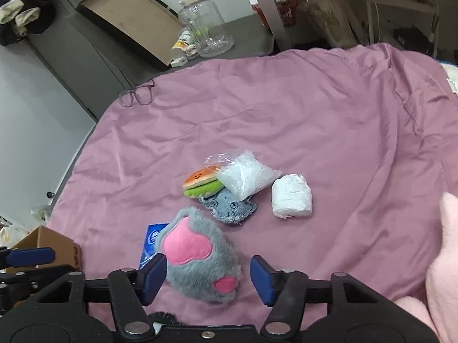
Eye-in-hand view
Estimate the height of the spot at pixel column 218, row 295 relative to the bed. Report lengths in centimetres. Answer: 3.9
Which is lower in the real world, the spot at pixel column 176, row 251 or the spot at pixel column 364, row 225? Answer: spot at pixel column 364, row 225
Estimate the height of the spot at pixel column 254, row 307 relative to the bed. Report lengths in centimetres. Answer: 1.6
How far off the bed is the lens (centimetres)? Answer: 25.9
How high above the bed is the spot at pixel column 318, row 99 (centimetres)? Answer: 0.0
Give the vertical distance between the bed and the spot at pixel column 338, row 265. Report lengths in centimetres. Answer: 2.6
